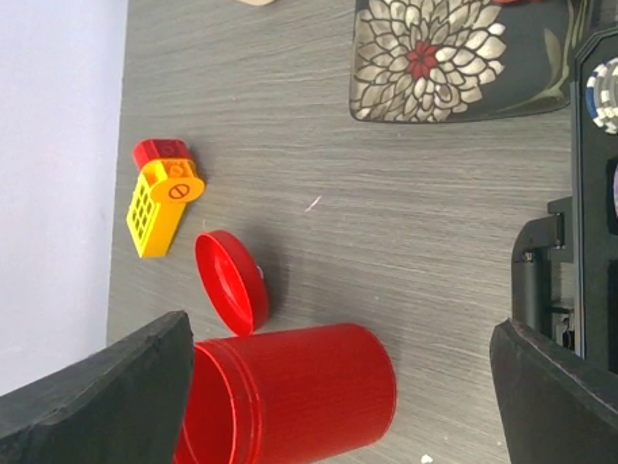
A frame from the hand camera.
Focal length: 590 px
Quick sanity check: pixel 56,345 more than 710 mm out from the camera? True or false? true
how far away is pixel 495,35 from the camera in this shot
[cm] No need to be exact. 39 cm, roughly.
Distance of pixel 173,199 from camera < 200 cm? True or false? true
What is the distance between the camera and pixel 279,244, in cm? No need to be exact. That's 58 cm.
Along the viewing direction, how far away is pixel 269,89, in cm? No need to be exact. It's 60 cm away.
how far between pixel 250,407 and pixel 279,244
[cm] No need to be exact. 23 cm or so.
